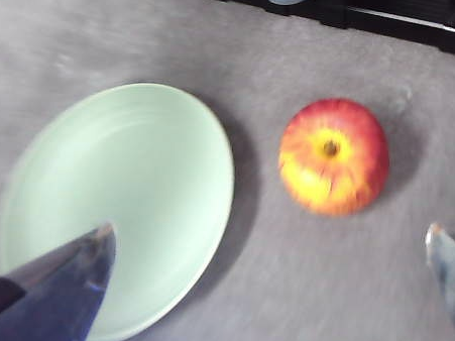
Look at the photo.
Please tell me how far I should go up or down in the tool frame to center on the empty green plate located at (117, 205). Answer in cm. 10.4 cm down.
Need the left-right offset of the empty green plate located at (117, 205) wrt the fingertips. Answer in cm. 12.7 cm to the left.
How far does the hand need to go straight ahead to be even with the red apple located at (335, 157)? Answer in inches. Approximately 5.2 in.
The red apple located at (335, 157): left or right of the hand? Right.
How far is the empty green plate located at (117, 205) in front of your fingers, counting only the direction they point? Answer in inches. Approximately 8.4 in.
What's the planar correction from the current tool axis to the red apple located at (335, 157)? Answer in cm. 3.6 cm to the right, then 2.9 cm down.
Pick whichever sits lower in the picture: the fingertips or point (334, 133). The fingertips.
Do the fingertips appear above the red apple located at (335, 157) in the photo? No.
